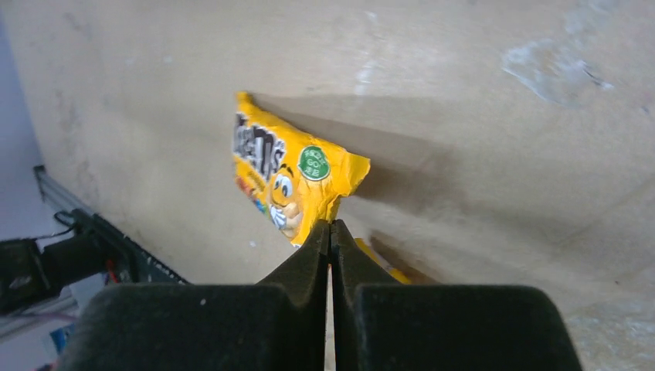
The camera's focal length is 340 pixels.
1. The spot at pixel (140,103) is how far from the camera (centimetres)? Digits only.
32
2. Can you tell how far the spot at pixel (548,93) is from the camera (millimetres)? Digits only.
126
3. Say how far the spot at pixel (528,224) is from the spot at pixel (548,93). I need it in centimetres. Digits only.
5
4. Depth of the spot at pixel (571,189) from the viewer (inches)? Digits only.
5
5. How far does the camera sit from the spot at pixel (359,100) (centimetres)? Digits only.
18
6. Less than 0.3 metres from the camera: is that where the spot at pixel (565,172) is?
yep
